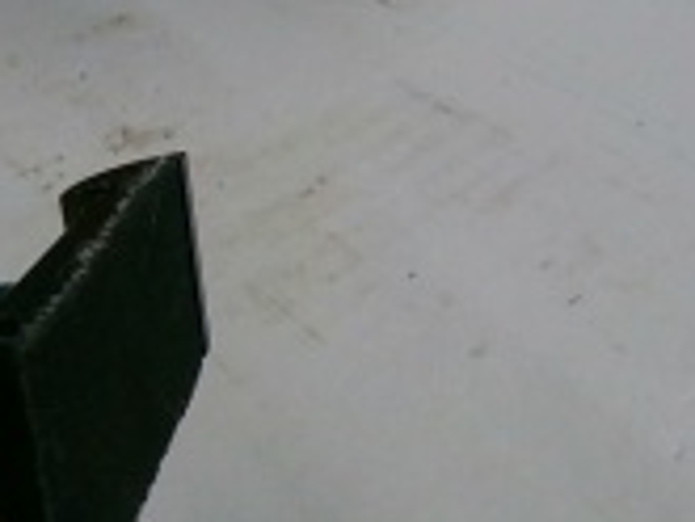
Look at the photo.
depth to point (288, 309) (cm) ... 24.3
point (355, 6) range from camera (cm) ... 35.9
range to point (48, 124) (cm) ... 30.5
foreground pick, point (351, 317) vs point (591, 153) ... point (351, 317)
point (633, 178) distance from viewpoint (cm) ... 27.8
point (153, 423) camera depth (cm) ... 9.7
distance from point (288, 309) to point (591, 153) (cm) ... 11.4
